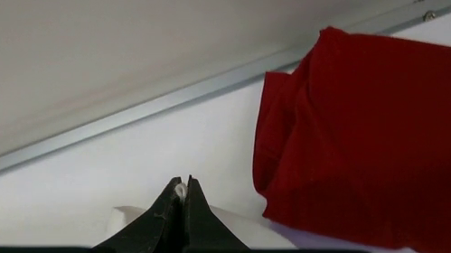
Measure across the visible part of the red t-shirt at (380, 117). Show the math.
Real size ~ 19.8 cm
Endpoints: (360, 243), (394, 37)
Size in the image = sqrt((394 - 360)**2 + (243 - 37)**2) = 209 px
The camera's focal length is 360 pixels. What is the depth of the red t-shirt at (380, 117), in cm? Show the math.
Depth = focal length * real size / size in the image = 360 * 19.8 / 209 = 34.1 cm
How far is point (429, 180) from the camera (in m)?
0.301
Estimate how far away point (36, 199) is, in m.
0.482
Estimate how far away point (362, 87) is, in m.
0.329
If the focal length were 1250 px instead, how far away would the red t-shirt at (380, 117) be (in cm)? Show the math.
Depth = focal length * real size / size in the image = 1250 * 19.8 / 209 = 118.4 cm
